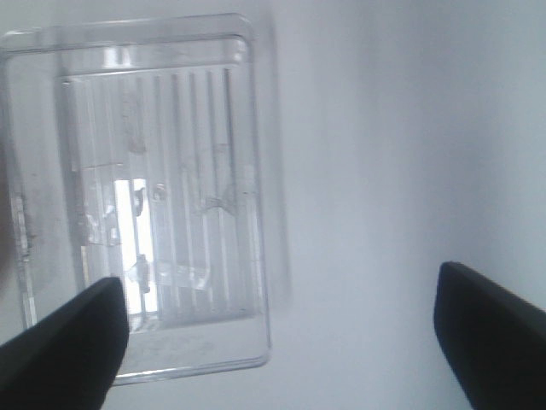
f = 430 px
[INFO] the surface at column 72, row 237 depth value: 28.8 cm
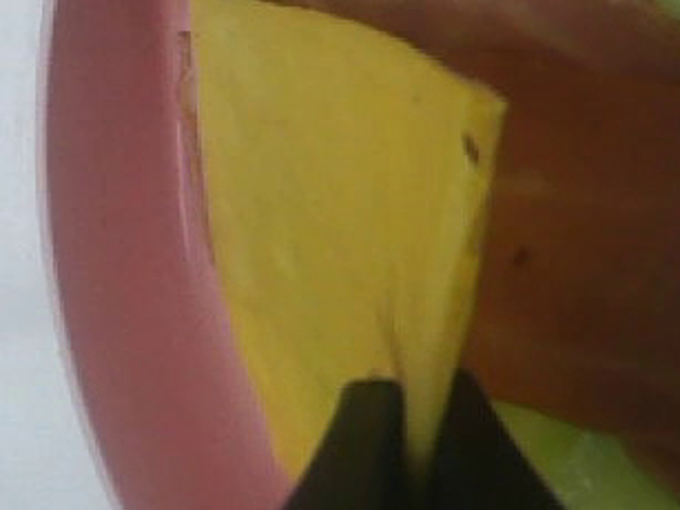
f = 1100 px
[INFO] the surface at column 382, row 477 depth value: 9.6 cm
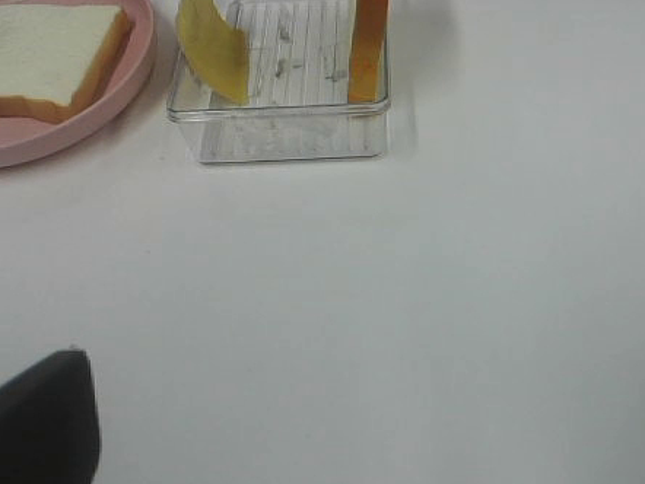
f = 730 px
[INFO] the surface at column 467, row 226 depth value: 41.6 cm
